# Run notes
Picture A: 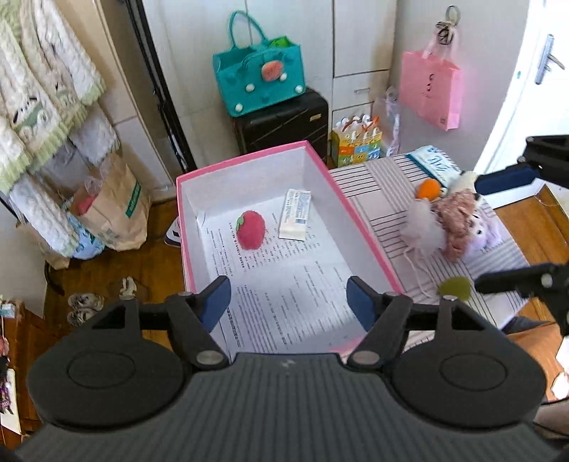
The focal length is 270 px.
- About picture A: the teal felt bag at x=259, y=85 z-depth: 80 cm
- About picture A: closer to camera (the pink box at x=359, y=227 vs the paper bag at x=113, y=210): the pink box
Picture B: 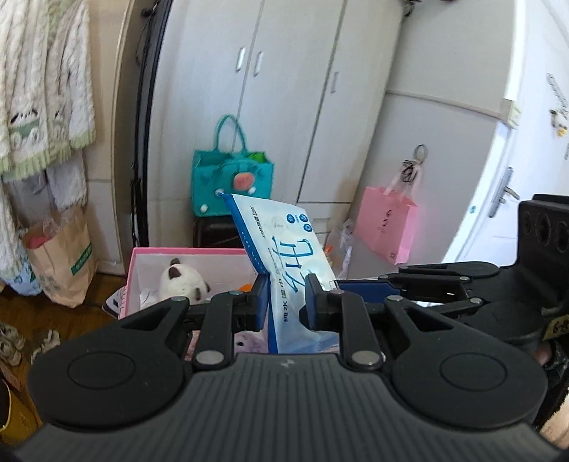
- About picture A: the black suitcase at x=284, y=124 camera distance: 90 cm
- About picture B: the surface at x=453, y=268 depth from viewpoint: 18 cm
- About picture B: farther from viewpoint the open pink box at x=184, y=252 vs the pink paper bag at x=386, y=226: the pink paper bag
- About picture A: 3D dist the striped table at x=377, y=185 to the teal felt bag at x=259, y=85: 56 cm
